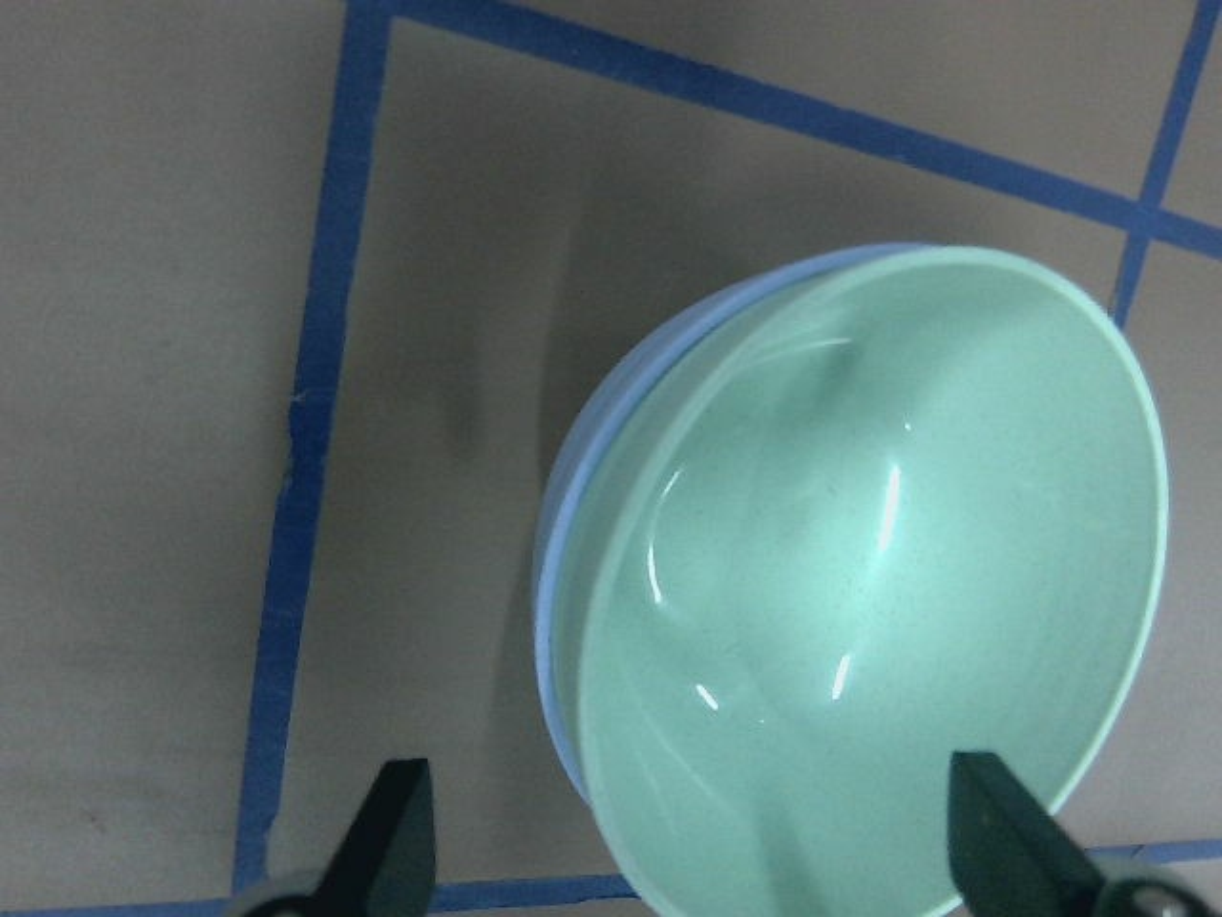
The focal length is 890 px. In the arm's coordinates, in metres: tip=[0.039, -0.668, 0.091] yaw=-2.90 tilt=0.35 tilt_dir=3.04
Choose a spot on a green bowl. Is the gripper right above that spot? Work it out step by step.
Green bowl: at (867, 543)
Spot straight below the gripper: (550, 595)
Offset right in the picture ≈ 0.092 m
Offset up in the picture ≈ 0.009 m
Picture right, in the arm's axes = (cos(yaw), sin(yaw)) = (cos(-2.90), sin(-2.90)) = (-0.971, -0.239)
Picture up, in the arm's axes = (-sin(yaw), cos(yaw)) = (0.239, -0.971)
Move = offset right · picture right + offset up · picture up = 0.092 · (-0.971, -0.239) + 0.009 · (0.239, -0.971) = (-0.087, -0.031) m
Target = tip + move = (0.039, -0.668) + (-0.087, -0.031) = (-0.048, -0.699) m
Length of the move = √((-0.087)² + (-0.031)²) = 0.092 m
Lined up (within 0.02 m)? 0.092 ≥ 0.02, so no
